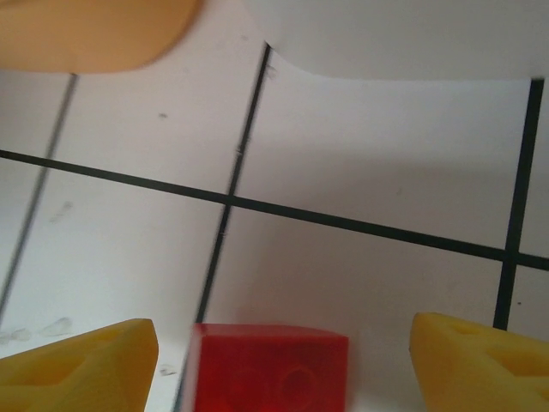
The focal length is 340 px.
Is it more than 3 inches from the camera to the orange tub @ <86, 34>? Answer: Yep
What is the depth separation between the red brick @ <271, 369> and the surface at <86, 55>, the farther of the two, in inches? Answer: 1.5 inches
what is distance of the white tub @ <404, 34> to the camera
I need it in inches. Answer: 3.6 inches
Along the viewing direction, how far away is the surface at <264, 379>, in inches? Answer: 3.9 inches
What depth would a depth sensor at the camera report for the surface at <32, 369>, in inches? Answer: 2.7 inches
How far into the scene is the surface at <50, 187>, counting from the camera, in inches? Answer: 6.4 inches
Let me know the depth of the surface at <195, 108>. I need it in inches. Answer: 5.8 inches
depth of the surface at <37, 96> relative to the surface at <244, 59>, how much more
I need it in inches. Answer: 1.1 inches
